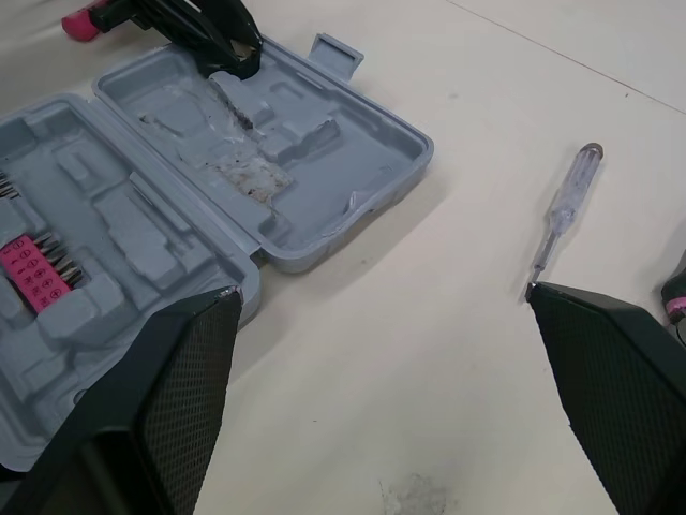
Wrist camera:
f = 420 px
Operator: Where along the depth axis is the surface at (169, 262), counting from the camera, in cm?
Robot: Approximately 20.5 cm.
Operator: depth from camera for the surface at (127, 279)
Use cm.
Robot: That's 20.5 cm.
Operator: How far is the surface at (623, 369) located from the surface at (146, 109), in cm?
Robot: It's about 30.9 cm.
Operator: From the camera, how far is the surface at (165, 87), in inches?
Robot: Approximately 11.8 in.
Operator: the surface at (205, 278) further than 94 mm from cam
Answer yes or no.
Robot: Yes.
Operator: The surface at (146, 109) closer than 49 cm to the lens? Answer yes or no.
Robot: Yes.
